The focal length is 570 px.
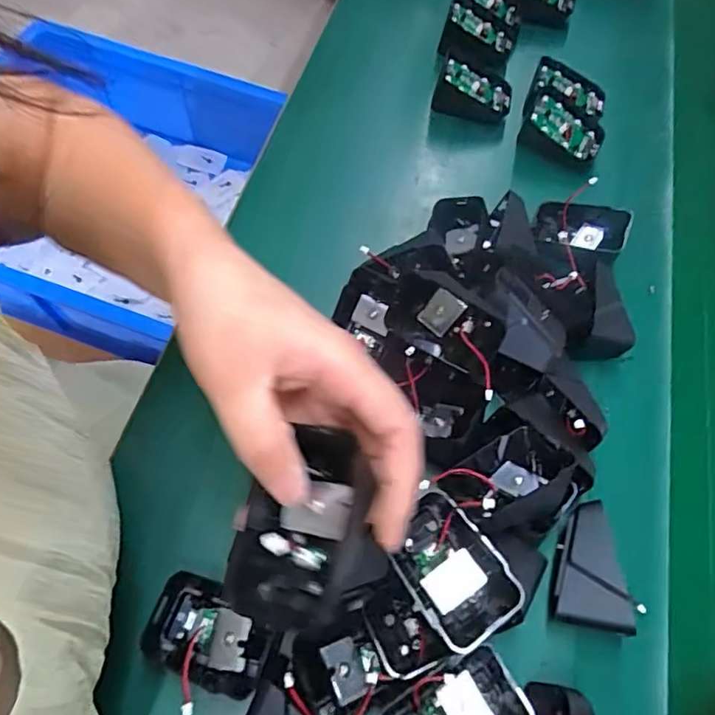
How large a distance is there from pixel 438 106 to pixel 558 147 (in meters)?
0.11

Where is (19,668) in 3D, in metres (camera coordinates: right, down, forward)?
(-0.107, 0.099, 0.189)

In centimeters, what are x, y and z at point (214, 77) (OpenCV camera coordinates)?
(-20.1, -39.4, 79.3)

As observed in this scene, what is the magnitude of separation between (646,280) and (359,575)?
30.9cm

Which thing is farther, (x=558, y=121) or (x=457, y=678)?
(x=558, y=121)

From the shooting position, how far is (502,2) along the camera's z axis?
21.75 inches

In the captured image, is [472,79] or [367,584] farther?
[472,79]

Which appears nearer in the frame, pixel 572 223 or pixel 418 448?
pixel 418 448

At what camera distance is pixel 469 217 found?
0.41 meters

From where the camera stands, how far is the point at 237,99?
793 mm

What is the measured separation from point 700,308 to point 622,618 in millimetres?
1284

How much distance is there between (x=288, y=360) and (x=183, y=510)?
0.21 m

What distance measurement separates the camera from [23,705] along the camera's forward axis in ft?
0.61

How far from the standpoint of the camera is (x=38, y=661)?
0.19 metres

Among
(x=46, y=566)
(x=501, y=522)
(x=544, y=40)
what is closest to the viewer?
(x=46, y=566)

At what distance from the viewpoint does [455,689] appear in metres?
0.30

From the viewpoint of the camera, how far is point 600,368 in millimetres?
404

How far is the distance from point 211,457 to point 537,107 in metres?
0.38

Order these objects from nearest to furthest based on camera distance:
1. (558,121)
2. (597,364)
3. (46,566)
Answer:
1. (46,566)
2. (597,364)
3. (558,121)

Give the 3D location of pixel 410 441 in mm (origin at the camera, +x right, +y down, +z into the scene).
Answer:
(21, 32, 218)

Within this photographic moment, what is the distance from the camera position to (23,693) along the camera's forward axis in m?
0.19

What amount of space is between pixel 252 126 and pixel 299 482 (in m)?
0.72

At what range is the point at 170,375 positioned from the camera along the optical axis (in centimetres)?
35.1
